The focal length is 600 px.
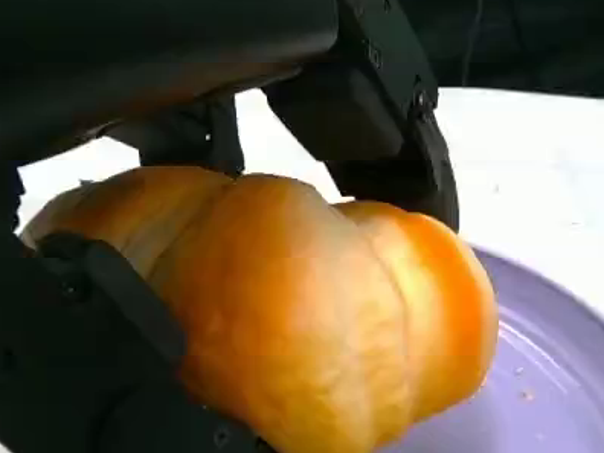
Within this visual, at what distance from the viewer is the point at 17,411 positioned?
7.7cm

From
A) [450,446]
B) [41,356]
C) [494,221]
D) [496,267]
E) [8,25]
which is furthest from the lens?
[494,221]

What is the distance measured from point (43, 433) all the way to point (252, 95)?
38.6 centimetres

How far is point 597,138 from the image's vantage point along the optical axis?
41.0cm

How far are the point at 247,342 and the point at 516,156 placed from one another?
1.084ft

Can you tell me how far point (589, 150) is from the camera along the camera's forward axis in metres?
0.40

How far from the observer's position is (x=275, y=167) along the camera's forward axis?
363mm

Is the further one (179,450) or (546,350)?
(546,350)

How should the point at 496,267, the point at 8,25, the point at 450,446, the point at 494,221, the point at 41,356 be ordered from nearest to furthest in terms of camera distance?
the point at 8,25, the point at 41,356, the point at 450,446, the point at 496,267, the point at 494,221

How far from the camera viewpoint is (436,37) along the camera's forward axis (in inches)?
24.33

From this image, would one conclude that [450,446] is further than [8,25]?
Yes

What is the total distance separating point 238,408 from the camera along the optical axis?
0.327ft

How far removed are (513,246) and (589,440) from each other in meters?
0.12

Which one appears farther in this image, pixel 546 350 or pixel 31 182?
pixel 31 182

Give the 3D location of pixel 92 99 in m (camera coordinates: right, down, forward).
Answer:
(-0.022, -0.013, 0.065)

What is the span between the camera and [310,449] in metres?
0.10

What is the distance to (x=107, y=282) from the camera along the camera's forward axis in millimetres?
85

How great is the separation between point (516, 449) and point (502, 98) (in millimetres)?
322

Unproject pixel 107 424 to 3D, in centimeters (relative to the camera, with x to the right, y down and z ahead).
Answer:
(-2.6, 2.7, 8.4)

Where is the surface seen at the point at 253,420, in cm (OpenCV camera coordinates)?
(-0.8, 3.2, 10.0)

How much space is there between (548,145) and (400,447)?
10.54 inches

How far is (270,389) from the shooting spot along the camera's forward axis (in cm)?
9.6

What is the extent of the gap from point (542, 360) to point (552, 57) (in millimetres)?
492
